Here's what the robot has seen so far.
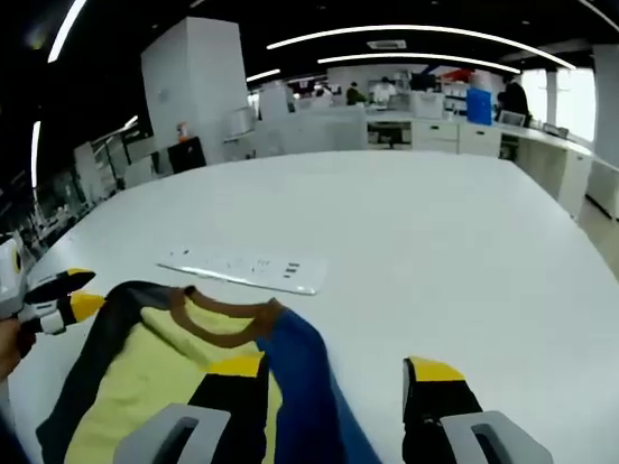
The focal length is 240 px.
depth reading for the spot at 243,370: 8.2 cm.
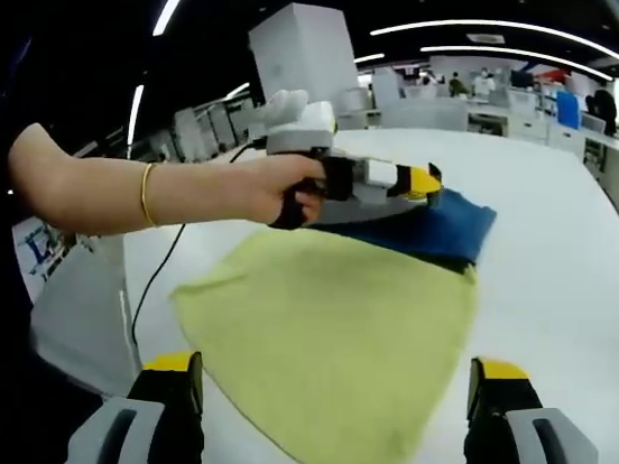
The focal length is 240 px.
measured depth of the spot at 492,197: 32.5 cm.
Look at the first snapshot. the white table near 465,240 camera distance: 26.0 cm.
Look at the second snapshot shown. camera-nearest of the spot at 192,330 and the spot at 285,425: The spot at 285,425.
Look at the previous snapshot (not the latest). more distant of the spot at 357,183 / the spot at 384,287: The spot at 357,183.
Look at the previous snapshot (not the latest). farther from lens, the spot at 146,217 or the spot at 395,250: The spot at 146,217.
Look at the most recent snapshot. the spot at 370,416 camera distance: 12.8 cm.
